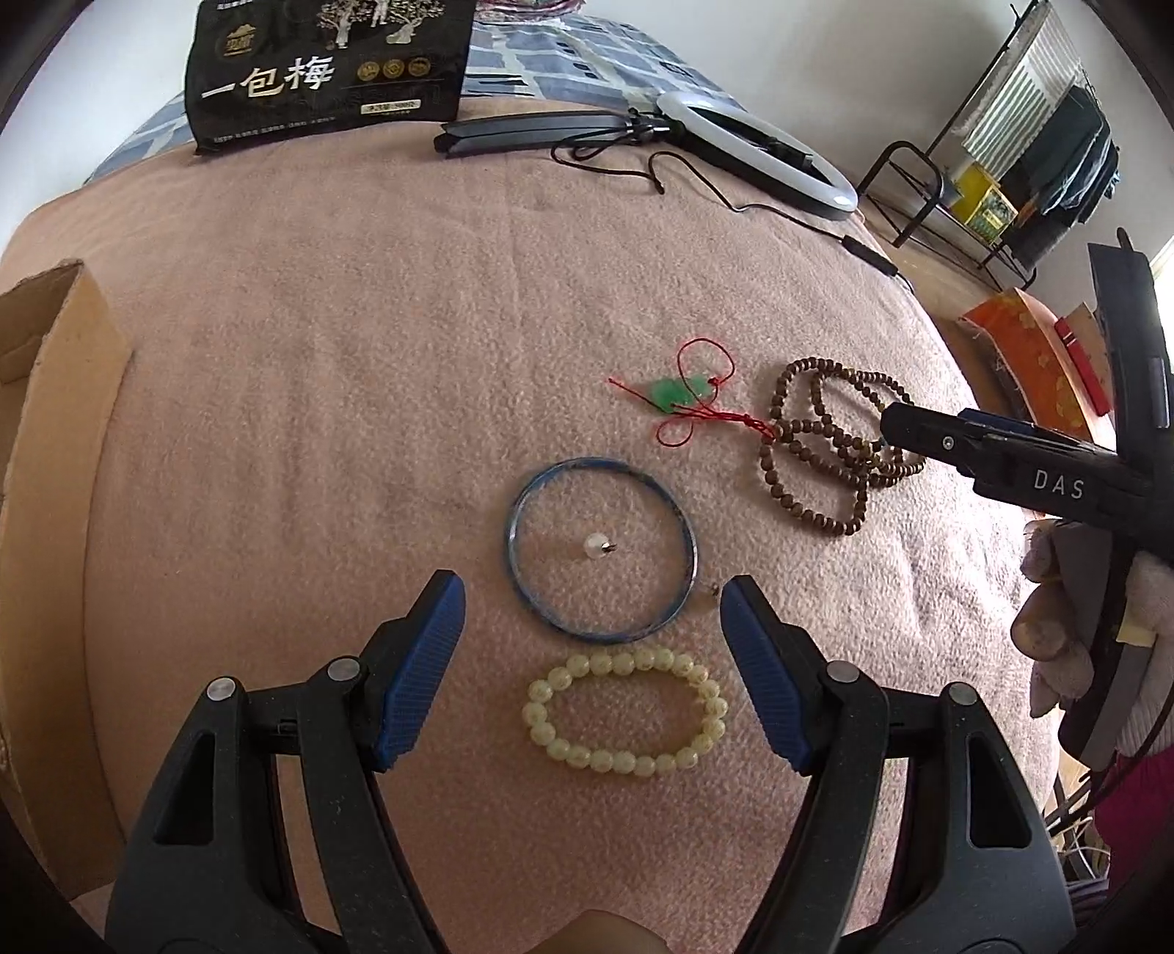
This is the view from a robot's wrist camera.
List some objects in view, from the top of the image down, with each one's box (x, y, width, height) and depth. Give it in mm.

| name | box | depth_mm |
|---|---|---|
| white ring light | [657, 92, 201, 127] | 348 |
| brown wooden bead bracelet | [759, 357, 166, 179] | 206 |
| green jade pendant | [646, 376, 68, 39] | 197 |
| small pearl earring | [583, 533, 33, 26] | 156 |

